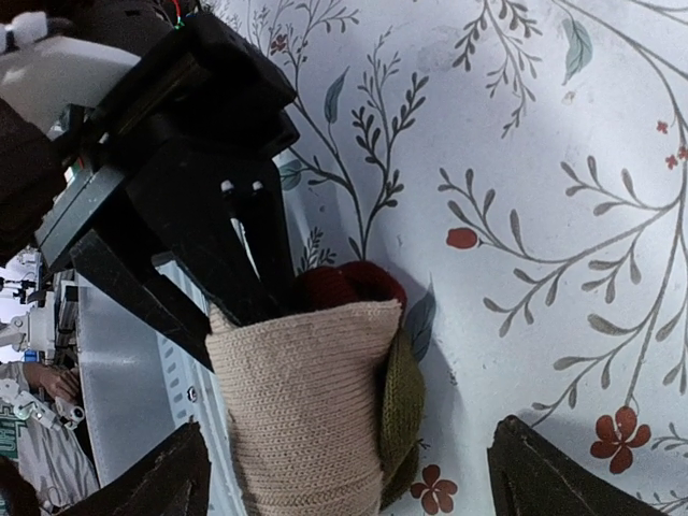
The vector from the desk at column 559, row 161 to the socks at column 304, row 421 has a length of 101 mm.
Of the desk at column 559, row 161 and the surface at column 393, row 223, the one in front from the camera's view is the desk at column 559, row 161.
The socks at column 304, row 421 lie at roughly 86 mm from the camera.
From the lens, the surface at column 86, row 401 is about 470 mm away.
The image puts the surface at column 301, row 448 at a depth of 83 mm.
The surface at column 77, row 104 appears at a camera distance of 76 mm.
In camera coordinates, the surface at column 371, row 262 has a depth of 125 mm.
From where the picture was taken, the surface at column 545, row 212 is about 95 mm away.
